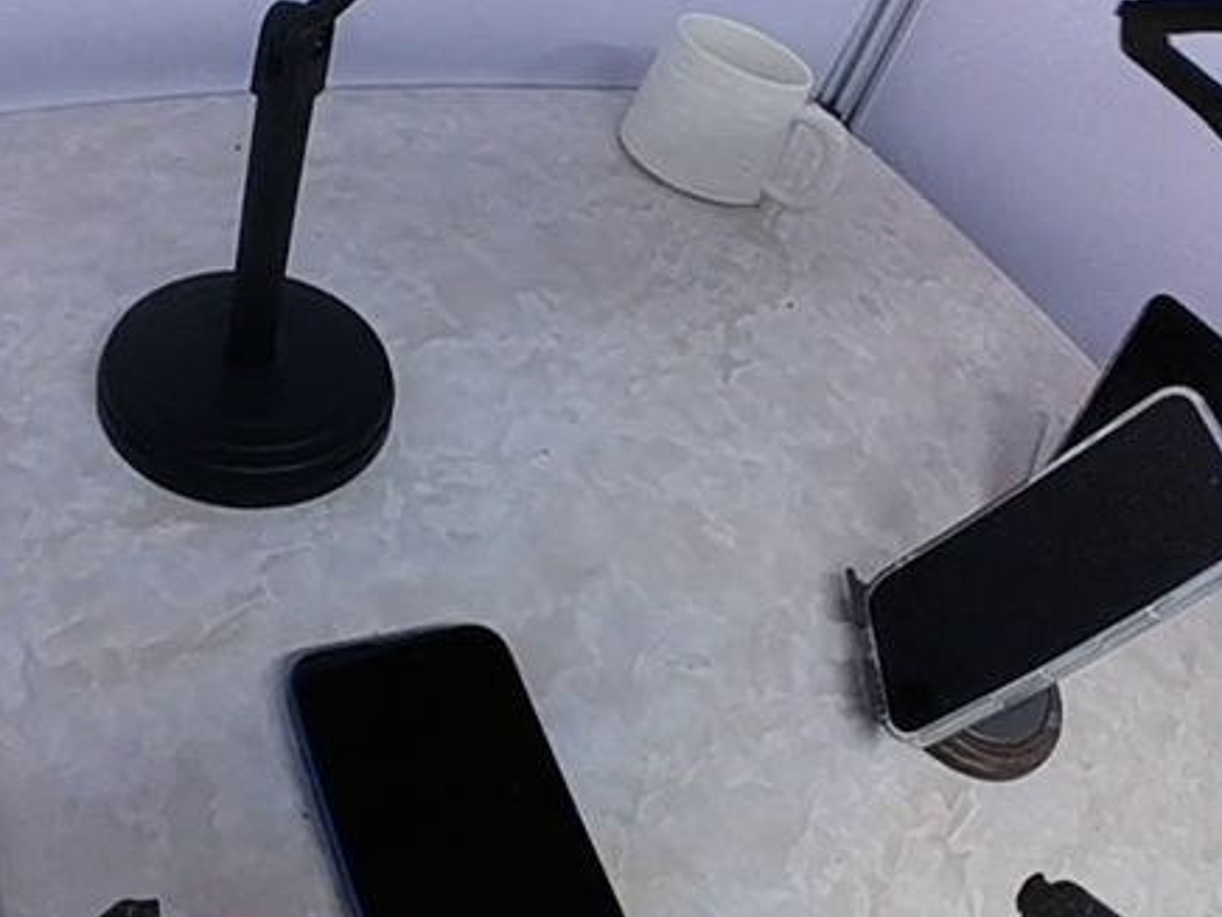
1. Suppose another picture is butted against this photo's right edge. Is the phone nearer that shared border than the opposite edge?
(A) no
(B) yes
B
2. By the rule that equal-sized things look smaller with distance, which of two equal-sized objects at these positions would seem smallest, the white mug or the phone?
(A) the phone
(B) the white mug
B
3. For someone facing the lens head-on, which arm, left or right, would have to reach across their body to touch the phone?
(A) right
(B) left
A
